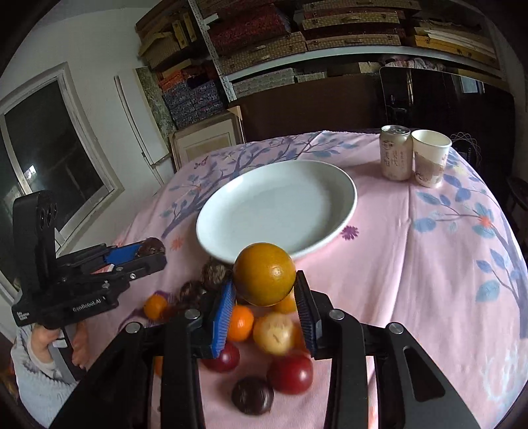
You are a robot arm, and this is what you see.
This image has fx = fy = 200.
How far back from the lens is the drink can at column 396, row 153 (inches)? 10.7 in
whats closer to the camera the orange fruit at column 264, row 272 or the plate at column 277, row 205 the orange fruit
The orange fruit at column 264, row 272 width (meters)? 0.036 m
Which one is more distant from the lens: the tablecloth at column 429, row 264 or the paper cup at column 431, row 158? the paper cup
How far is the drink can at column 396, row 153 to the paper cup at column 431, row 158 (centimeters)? 6.4 cm
